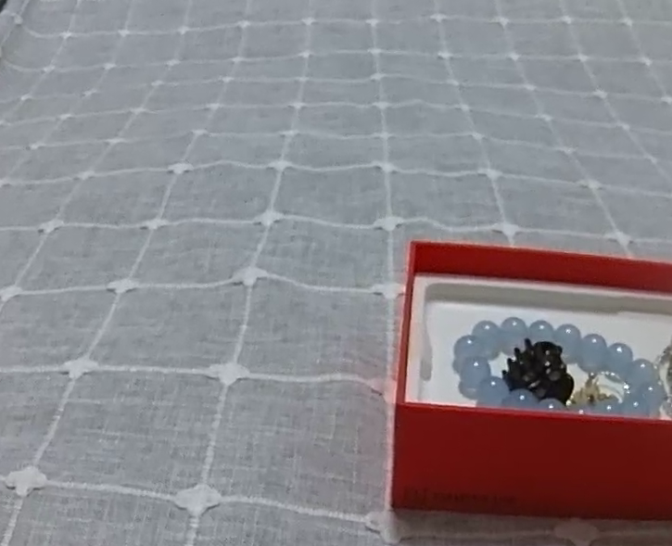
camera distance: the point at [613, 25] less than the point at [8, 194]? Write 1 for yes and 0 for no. 0
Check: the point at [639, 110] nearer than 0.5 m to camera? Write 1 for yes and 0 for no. 0
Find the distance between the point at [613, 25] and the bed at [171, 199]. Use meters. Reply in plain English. My estimate is 0.546 m.
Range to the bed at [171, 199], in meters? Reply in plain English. 0.444 m.
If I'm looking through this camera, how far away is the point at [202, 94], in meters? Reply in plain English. 0.624 m, roughly.
